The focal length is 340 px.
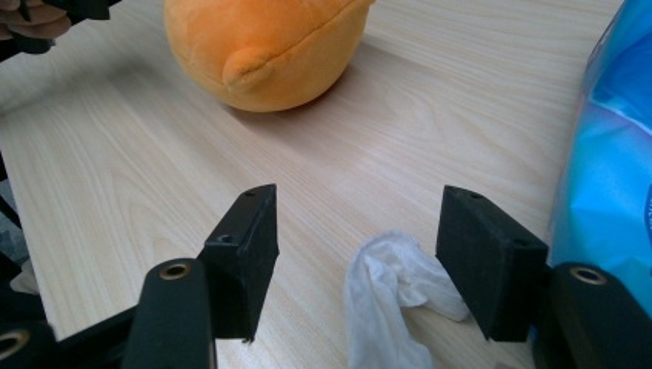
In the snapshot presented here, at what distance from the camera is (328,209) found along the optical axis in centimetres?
19.0

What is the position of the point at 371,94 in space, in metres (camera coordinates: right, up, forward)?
(0.033, 0.065, 0.242)

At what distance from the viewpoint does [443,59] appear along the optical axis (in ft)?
0.820

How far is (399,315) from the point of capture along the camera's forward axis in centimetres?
12.0

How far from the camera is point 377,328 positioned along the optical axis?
0.393 feet

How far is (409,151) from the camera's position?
203 mm

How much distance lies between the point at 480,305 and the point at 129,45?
0.448 m

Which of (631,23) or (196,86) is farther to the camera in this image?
(196,86)

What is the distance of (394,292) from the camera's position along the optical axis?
13.0 centimetres

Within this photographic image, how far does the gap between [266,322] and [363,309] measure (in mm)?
56

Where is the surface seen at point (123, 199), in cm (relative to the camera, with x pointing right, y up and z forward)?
(-14.1, -1.0, 23.2)

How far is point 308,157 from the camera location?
218 millimetres

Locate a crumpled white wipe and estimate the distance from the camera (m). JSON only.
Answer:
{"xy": [388, 297], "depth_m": 0.125}

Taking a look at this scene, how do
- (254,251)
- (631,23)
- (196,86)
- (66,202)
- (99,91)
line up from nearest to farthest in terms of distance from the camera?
(254,251)
(631,23)
(66,202)
(196,86)
(99,91)

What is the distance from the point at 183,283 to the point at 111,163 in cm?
24.5

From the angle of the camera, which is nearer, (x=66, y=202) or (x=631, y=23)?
(x=631, y=23)

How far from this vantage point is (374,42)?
0.927ft

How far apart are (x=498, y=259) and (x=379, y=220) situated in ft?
0.356
